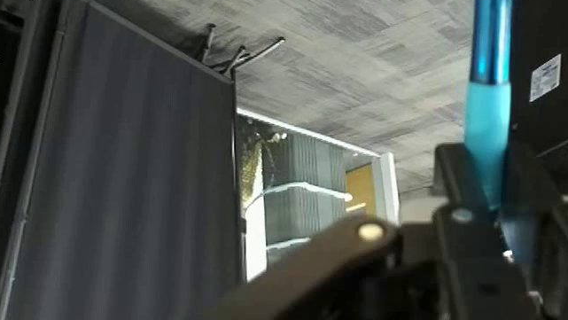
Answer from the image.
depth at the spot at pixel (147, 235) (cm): 229.3
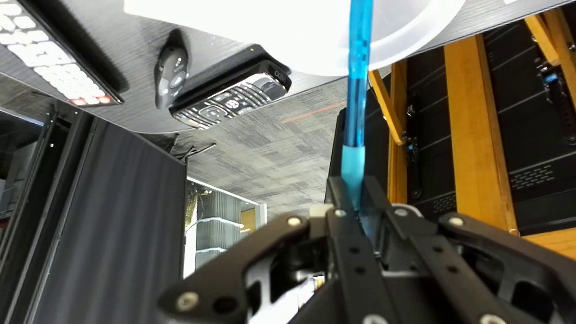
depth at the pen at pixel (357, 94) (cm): 15.2
